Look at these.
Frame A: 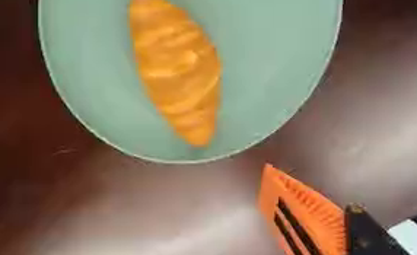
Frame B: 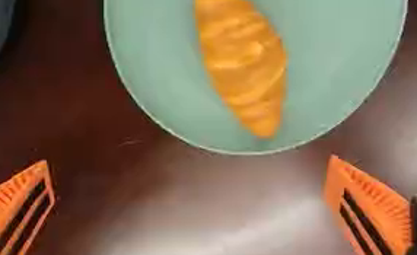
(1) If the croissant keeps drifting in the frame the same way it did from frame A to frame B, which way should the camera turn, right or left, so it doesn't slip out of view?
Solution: Right.
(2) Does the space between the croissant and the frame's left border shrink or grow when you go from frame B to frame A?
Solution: Shrink.
